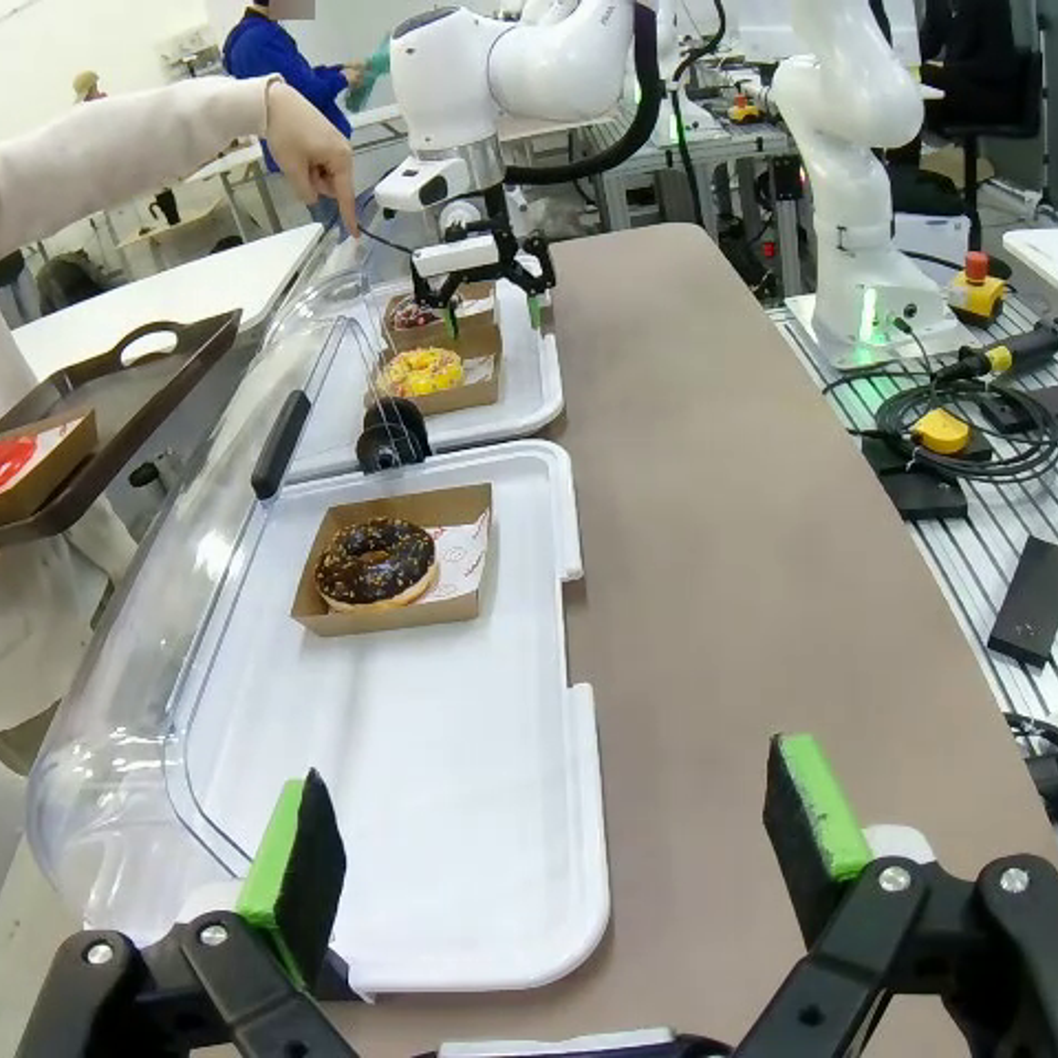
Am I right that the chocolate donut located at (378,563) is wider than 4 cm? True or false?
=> true
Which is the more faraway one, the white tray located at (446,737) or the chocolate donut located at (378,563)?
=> the chocolate donut
